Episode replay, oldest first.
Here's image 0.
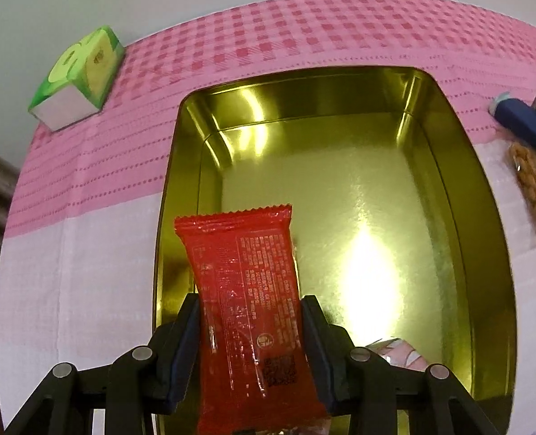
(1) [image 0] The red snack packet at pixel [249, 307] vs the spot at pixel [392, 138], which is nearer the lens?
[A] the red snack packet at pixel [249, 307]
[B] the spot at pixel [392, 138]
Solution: [A] the red snack packet at pixel [249, 307]
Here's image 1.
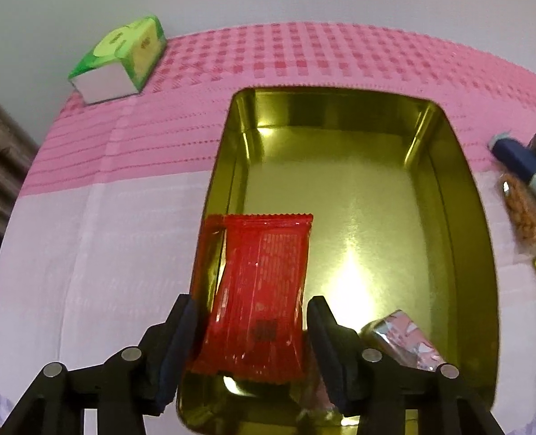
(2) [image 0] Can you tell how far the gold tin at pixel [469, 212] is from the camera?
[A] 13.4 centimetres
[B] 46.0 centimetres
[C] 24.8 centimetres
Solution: [A] 13.4 centimetres
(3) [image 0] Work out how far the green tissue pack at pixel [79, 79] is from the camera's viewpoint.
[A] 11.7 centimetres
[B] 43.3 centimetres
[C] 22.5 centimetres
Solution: [C] 22.5 centimetres
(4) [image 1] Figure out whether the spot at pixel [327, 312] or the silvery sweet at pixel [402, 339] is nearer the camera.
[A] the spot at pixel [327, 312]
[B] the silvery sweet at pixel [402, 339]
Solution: [A] the spot at pixel [327, 312]
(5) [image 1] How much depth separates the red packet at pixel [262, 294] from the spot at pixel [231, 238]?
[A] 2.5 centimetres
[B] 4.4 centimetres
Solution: [A] 2.5 centimetres
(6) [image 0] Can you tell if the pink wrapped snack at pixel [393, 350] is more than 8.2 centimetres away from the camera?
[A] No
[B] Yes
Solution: [B] Yes
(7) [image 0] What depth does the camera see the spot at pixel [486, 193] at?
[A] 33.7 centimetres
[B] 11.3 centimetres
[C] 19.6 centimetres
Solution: [B] 11.3 centimetres
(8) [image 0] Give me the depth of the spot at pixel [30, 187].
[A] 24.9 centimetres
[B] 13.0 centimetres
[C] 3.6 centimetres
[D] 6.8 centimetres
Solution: [A] 24.9 centimetres
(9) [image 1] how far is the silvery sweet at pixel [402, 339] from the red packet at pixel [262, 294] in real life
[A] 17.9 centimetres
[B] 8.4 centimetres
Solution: [B] 8.4 centimetres
